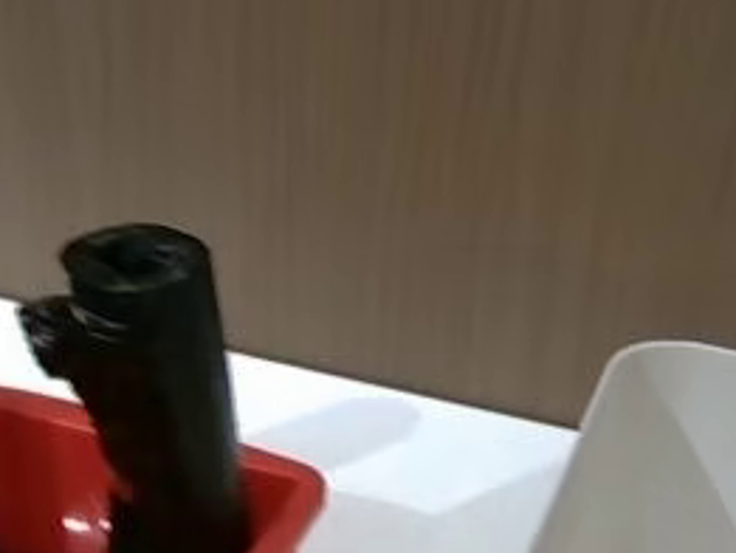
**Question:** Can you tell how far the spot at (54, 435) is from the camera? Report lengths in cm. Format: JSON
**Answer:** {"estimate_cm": 41.1}

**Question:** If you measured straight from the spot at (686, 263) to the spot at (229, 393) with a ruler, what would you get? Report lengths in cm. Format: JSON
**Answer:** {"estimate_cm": 25.2}

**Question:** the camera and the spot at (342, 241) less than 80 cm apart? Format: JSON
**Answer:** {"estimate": true}

